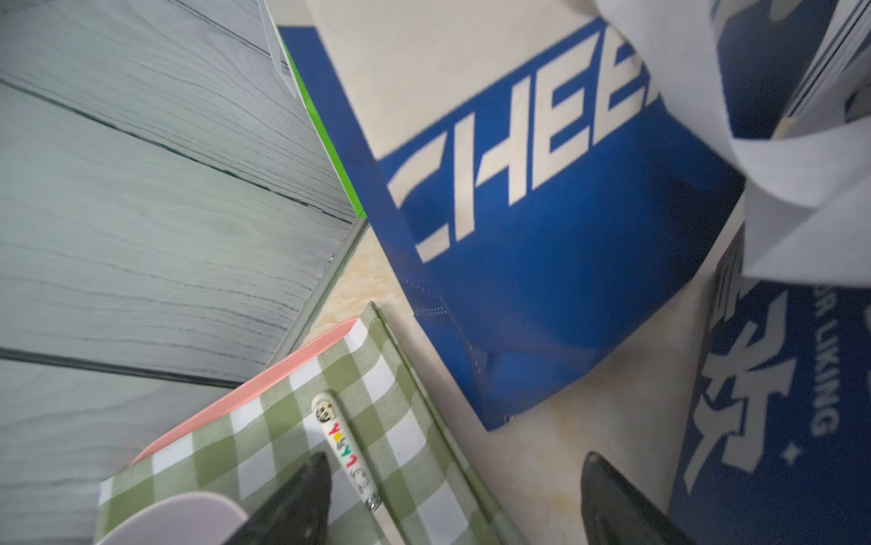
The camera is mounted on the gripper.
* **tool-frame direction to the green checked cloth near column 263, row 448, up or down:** down
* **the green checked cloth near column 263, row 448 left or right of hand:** left
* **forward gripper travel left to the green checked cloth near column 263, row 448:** 70 millimetres
